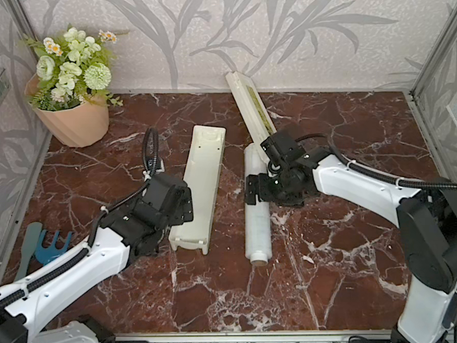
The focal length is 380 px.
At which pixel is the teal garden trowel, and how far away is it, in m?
(34, 231), 0.916 m
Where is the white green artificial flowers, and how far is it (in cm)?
(74, 69), 88.5 cm
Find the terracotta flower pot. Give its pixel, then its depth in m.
(81, 126), 0.980 m
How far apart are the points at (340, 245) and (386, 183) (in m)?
0.406
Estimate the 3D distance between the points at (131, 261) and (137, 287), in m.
0.300
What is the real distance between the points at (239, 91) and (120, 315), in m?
0.667
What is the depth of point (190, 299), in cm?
83.4
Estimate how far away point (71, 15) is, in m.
1.057
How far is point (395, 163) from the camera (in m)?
1.062
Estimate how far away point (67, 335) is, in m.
0.596
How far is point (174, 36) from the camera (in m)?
1.120
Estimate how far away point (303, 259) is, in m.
0.887
